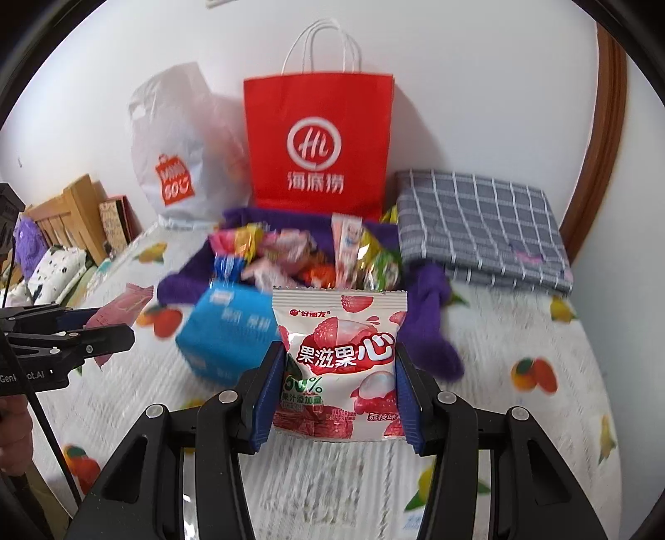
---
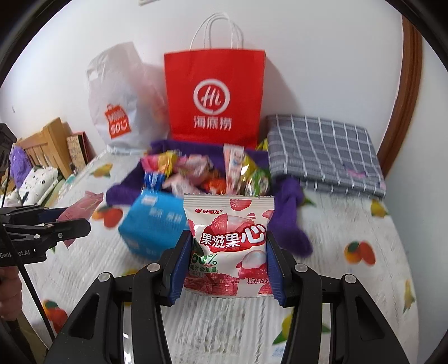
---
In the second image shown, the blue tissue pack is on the left.
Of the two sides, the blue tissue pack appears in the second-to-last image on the left.
